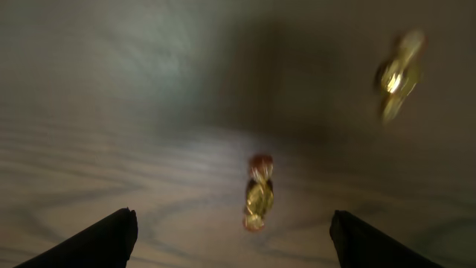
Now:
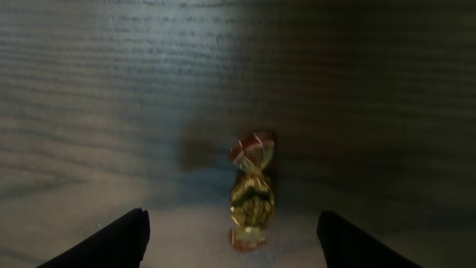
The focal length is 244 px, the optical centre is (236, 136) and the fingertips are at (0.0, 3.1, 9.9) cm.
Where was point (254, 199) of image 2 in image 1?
[262, 197]
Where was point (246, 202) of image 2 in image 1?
[257, 199]
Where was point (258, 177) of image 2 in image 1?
[264, 185]
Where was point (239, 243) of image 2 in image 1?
[249, 226]
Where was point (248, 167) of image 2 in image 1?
[258, 178]
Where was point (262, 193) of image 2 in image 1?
[266, 194]
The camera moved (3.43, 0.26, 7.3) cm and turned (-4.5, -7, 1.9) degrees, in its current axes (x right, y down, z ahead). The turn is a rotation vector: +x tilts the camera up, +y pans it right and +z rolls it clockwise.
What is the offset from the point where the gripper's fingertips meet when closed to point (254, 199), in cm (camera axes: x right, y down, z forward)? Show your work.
Match in image 1: (262, 197)
Lens distortion: small
With the camera's turn undone = (262, 197) rotated by (4.5, 7, -1.9) degrees = (294, 177)
Parallax in x = 294 − 254 = 40 px
Pixels from centre = 294 − 236 = 58 px
Depth = (focal length × move right − pixels from centre × move ahead) / parallax = (244 × 3.43 − 58 × 7.3) / 40 = (836.92 − 423.4) / 40 = 413.52 / 40 = 10.3 cm
Right of the camera = (x − centre x) × depth / focal length = (254 − 236) × 10.3 / 244 = 0.8 cm
Down from the camera = (y − centre y) × depth / focal length = (199 − 136) × 10.3 / 244 = 2.7 cm
From the fingertips = (right, down, depth) − fingertips = (0.8, 2.7, 10.3) − (0.0, 3.1, 9.9) = (0.8, -0.4, 0.4) cm
Between the fingers? maybe
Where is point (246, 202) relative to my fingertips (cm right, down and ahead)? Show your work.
Match in image 1: (257, 199)
Lens distortion: small
With the camera's turn undone = (257, 199) rotated by (4.5, 7, -1.9) degrees = (289, 179)
Parallax in x = 289 − 246 = 43 px
Pixels from centre = 289 − 236 = 53 px
Depth = (focal length × move right − pixels from centre × move ahead) / parallax = (244 × 3.43 − 53 × 7.3) / 43 = (836.92 − 386.9) / 43 = 450.02 / 43 = 10.5 cm
Right of the camera = (x − centre x) × depth / focal length = (246 − 236) × 10.5 / 244 = 0.4 cm
Down from the camera = (y − centre y) × depth / focal length = (202 − 136) × 10.5 / 244 = 2.8 cm
From the fingertips = (right, down, depth) − fingertips = (0.4, 2.8, 10.5) − (0.0, 3.1, 9.9) = (0.4, -0.3, 0.6) cm
Between the fingers? maybe
